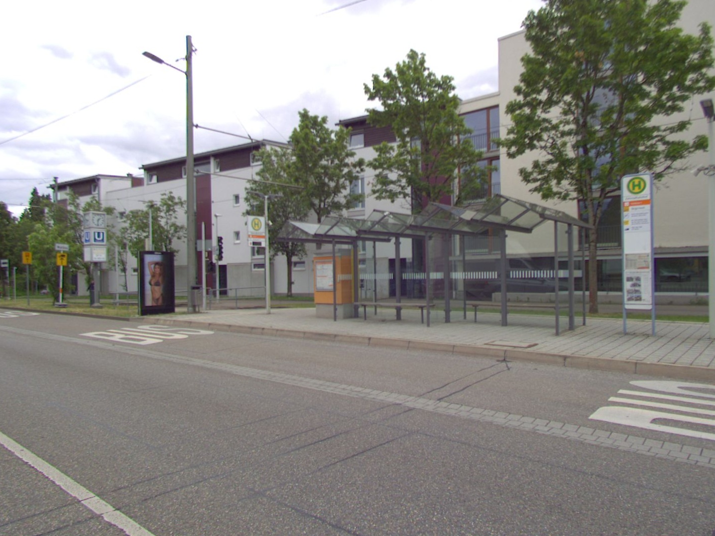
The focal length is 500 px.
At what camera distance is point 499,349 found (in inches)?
344

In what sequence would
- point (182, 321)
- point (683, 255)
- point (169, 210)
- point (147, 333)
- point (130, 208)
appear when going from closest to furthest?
point (147, 333)
point (182, 321)
point (683, 255)
point (169, 210)
point (130, 208)

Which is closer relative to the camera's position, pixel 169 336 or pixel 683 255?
pixel 169 336

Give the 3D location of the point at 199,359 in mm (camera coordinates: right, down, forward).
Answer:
(-3052, 1724, 9575)

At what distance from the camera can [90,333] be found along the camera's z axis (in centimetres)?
1490

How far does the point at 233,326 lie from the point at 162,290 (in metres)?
6.81

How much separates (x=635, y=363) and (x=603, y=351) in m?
0.77

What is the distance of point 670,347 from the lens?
8.35m

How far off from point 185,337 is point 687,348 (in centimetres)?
1101

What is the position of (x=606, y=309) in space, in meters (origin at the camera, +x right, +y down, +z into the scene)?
(9.72, 1.57, 19.72)

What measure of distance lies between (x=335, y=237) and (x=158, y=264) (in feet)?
28.2

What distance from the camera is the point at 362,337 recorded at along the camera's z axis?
419 inches

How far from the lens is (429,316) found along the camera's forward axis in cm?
1464

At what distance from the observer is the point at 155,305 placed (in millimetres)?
18585

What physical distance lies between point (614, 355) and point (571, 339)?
169cm

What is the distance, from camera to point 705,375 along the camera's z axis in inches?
267

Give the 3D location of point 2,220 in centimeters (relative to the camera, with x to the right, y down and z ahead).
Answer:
(-3886, -505, 5393)

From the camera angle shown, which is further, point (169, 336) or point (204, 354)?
point (169, 336)

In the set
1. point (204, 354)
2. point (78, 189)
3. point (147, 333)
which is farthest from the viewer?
point (78, 189)

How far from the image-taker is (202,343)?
38.8ft

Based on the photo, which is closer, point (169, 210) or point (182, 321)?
point (182, 321)

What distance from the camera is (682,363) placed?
6.98 meters

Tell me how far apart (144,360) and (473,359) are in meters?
6.11
